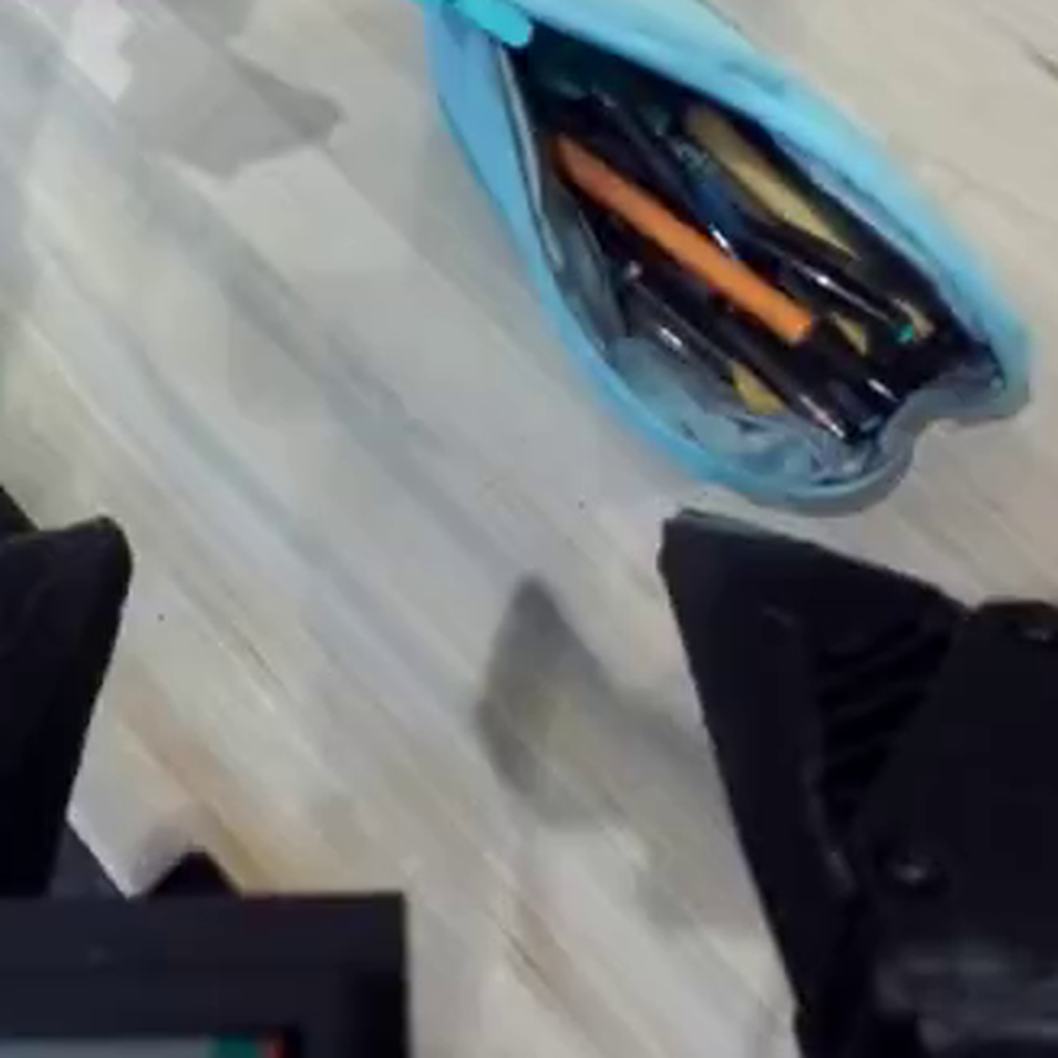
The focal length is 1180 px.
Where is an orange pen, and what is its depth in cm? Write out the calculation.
Position in the image: (728, 274)
Endpoints: (554, 150), (809, 336)
Size in the image = sqrt((809 - 554)**2 + (336 - 150)**2) = 316 px
Physical size ~ 10.1 cm
Depth = focal length * physical size / size in the image = 1180 * 10.1 / 316 = 37.7 cm
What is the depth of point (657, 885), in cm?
40.1
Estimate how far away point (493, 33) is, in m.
0.33
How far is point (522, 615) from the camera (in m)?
0.42
